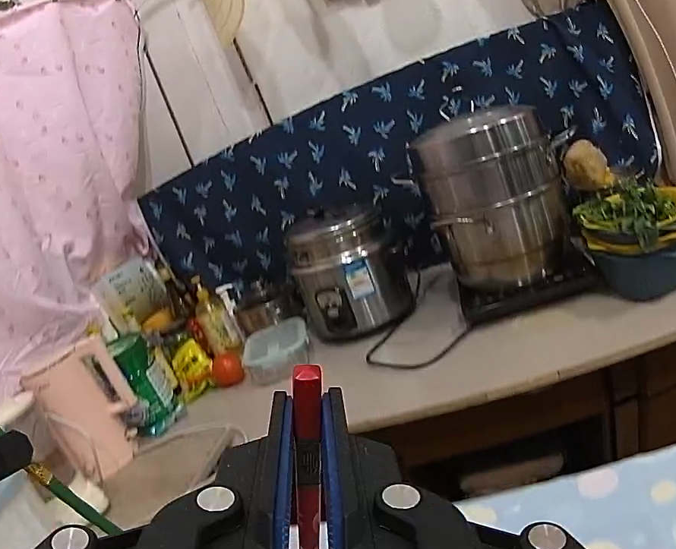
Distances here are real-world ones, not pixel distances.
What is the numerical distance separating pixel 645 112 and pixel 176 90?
130.4cm

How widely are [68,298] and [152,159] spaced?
0.564 meters

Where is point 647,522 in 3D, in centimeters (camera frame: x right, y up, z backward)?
(32.1, -24.7, -35.3)

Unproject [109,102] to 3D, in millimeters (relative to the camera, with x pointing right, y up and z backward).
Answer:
(-648, 502, -1179)

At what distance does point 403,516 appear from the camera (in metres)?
0.070

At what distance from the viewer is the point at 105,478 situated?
737mm

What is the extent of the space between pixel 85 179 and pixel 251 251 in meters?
0.516

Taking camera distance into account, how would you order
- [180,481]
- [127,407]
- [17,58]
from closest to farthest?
[180,481]
[127,407]
[17,58]

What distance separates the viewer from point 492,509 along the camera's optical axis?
47.9 cm

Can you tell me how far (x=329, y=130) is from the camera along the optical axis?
116.7 cm

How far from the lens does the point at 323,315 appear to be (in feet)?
3.332

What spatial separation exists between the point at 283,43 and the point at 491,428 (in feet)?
3.657

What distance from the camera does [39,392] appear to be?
2.262 feet

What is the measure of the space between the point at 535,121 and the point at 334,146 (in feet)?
1.797

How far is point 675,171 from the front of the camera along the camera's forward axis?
894 mm

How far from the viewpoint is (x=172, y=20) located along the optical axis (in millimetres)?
1239

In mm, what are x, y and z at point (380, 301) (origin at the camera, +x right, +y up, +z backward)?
(92, -56, -1005)

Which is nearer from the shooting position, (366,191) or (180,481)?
(180,481)

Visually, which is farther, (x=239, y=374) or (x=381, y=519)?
(x=239, y=374)

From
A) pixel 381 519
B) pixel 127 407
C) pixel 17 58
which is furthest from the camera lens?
pixel 17 58

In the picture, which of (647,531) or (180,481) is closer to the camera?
(647,531)

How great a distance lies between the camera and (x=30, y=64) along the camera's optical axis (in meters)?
0.948

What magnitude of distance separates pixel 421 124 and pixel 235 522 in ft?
3.780
